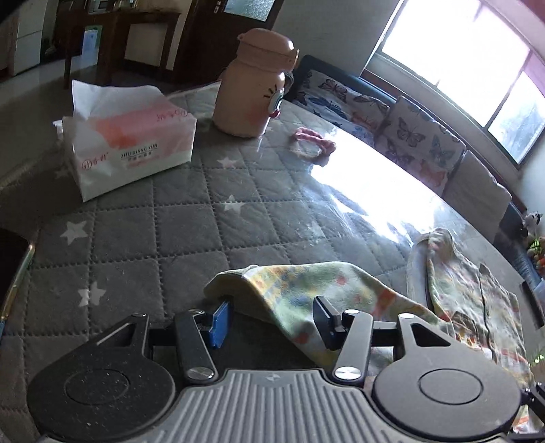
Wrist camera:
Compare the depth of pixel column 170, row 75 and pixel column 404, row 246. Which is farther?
pixel column 170, row 75
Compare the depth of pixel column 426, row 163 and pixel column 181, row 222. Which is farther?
pixel column 426, row 163
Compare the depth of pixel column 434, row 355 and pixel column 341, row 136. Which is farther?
pixel column 341, row 136
